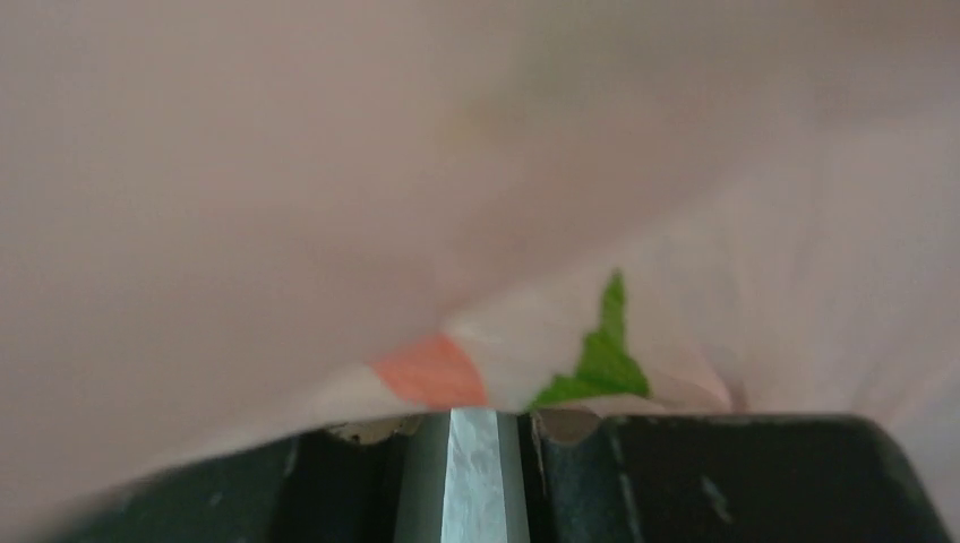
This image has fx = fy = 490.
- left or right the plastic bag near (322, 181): left
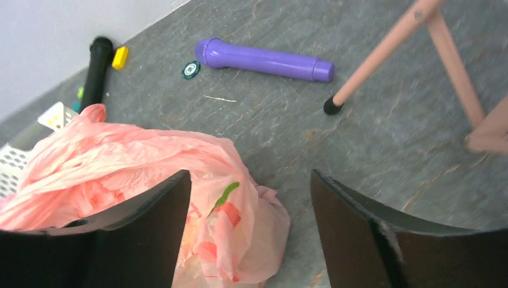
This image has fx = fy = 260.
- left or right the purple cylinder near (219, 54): left
